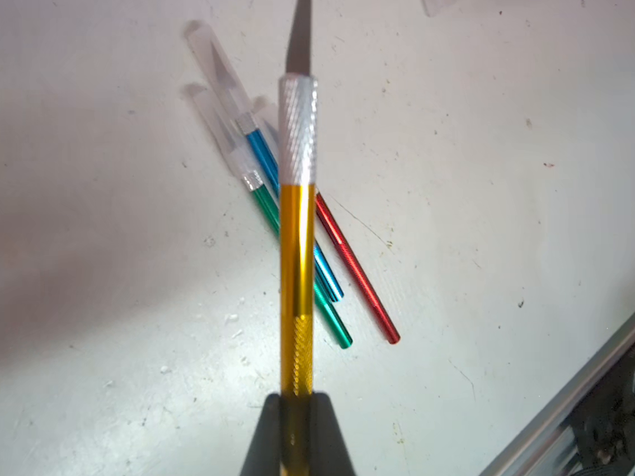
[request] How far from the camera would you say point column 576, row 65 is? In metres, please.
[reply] 0.305 metres
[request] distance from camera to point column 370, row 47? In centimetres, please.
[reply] 21.1 centimetres
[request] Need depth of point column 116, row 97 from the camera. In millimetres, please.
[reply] 150 millimetres
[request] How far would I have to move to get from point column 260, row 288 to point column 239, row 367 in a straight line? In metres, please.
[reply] 0.036 metres
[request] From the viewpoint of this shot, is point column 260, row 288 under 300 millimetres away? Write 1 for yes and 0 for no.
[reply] 1
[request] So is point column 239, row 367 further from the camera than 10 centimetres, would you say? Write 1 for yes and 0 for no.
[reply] 1
